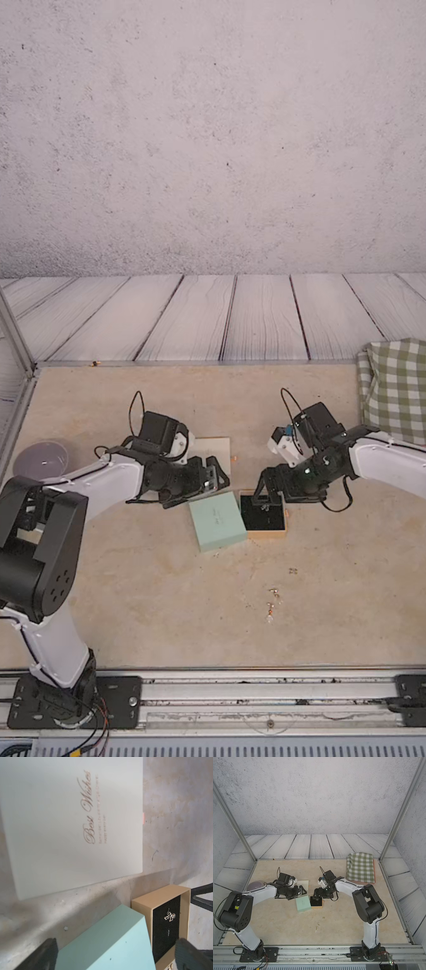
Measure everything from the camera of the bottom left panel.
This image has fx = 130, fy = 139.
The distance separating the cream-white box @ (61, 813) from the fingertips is 3 inches.
